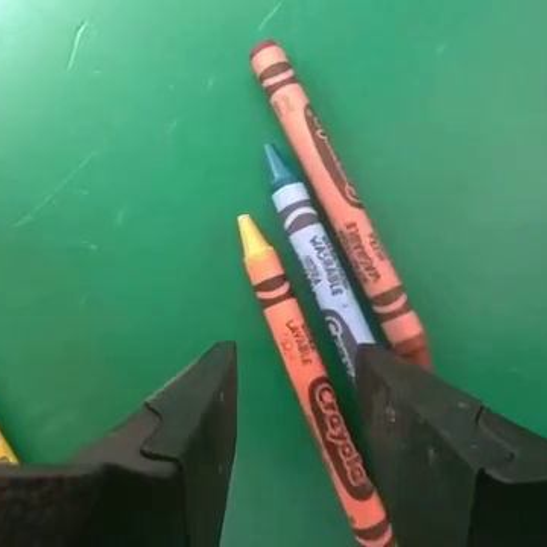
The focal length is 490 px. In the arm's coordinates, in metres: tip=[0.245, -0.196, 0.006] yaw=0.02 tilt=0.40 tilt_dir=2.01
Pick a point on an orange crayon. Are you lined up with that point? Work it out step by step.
Orange crayon: pixel (286, 328)
Where the gripper would land: (301, 359)
Gap right in the picture: about -0.004 m
Gap up in the picture: about 0.007 m
Picture right, in the arm's axes = (cos(yaw), sin(yaw)) = (cos(0.02), sin(0.02)) = (1.000, 0.020)
Picture up, in the arm's axes = (-sin(yaw), cos(yaw)) = (-0.020, 1.000)
Move = gap right * picture right + gap up * picture up = -0.004 * (1.000, 0.020) + 0.007 * (-0.020, 1.000) = (-0.004, 0.007) m
Target = tip + move = (0.245, -0.196) + (-0.004, 0.007) = (0.241, -0.189) m
Distance to move = sqrt((-0.004)^2 + 0.007^2) = 0.008 m
Lined up (within 0.02 m)? 0.008 < 0.02, so yes
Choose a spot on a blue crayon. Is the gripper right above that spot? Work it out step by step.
Blue crayon: pixel (312, 260)
Where the gripper would land: (301, 359)
Gap right in the picture: about 0.002 m
Gap up in the picture: about 0.024 m
Picture right, in the arm's axes = (cos(yaw), sin(yaw)) = (cos(0.02), sin(0.02)) = (1.000, 0.020)
Picture up, in the arm's axes = (-sin(yaw), cos(yaw)) = (-0.020, 1.000)
Move = gap right * picture right + gap up * picture up = 0.002 * (1.000, 0.020) + 0.024 * (-0.020, 1.000) = (0.002, 0.024) m
Target = tip + move = (0.245, -0.196) + (0.002, 0.024) = (0.247, -0.172) m
Distance to move = sqrt(0.002^2 + 0.024^2) = 0.024 m
Lined up (within 0.02 m)? 0.024 >= 0.02, so no
